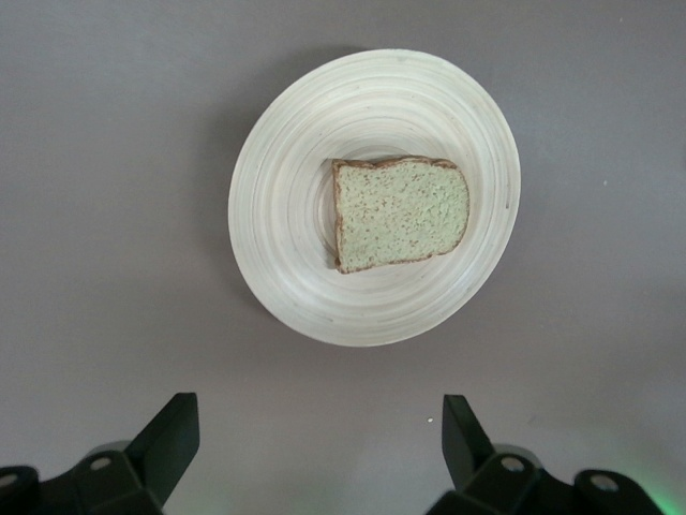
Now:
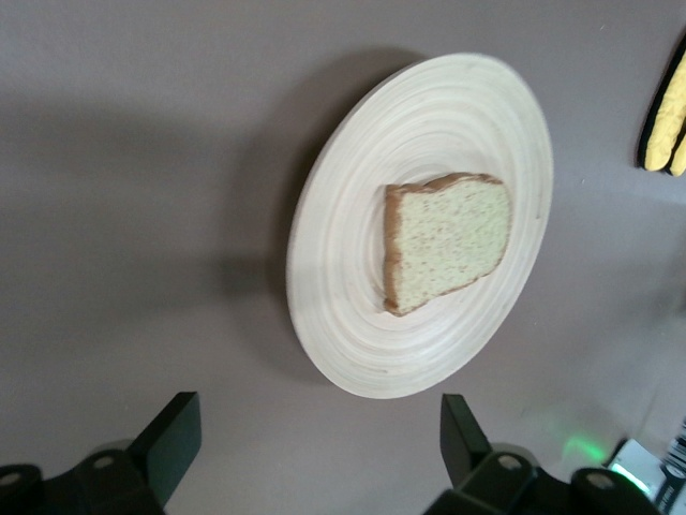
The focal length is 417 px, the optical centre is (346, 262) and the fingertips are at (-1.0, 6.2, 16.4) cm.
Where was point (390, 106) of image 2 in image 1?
[320, 92]
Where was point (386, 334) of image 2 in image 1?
[336, 288]
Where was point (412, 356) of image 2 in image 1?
[362, 314]
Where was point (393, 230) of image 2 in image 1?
[335, 197]
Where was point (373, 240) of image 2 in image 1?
[323, 205]
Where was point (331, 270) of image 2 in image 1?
[276, 222]
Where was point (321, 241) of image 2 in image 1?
[262, 196]
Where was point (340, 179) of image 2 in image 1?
[276, 148]
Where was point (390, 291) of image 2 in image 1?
[337, 250]
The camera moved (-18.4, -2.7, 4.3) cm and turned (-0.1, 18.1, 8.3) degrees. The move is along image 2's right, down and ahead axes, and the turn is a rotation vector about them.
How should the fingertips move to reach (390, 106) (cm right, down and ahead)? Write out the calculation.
Same point in image 1: (320, 92)
Lens distortion: small
Without the rotation = (320, 92) rotated by (0.1, -18.1, -8.3) degrees = (153, 93)
Shift in x = 153 − 390 = -237 px
Pixels from centre = 153 − 346 = -193 px
Depth = (focal length × move right − pixels from centre × move ahead) / shift = (417 × (-18.4) − (-193) × 4.3) / (-237) = (-7672.8 − (-829.9)) / (-237) = -6842.9 / (-237) = 28.9 cm
Right of the camera = (x − centre x) × depth / focal length = (390 − 346) × 28.9 / 417 = 3.0 cm
Down from the camera = (y − centre y) × depth / focal length = (106 − 262) × 28.9 / 417 = -10.8 cm
Offset = (right, down, depth) − fingertips = (3.0, -10.8, 28.9) − (-1.0, 6.2, 16.4) = (4.0, -17.0, 12.5) cm
Between the fingers? no
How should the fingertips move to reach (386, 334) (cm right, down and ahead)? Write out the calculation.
Same point in image 1: (336, 288)
Lens distortion: small
Without the rotation = (336, 288) rotated by (0.1, -18.1, -8.3) degrees = (203, 300)
Shift in x = 203 − 386 = -183 px
Pixels from centre = 203 − 346 = -143 px
Depth = (focal length × move right − pixels from centre × move ahead) / shift = (417 × (-18.4) − (-143) × 4.3) / (-183) = (-7672.8 − (-614.9)) / (-183) = -7057.9 / (-183) = 38.6 cm
Right of the camera = (x − centre x) × depth / focal length = (386 − 346) × 38.6 / 417 = 3.7 cm
Down from the camera = (y − centre y) × depth / focal length = (334 − 262) × 38.6 / 417 = 6.7 cm
Offset = (right, down, depth) − fingertips = (3.7, 6.7, 38.6) − (-1.0, 6.2, 16.4) = (4.7, 0.5, 22.2) cm
Between the fingers? no
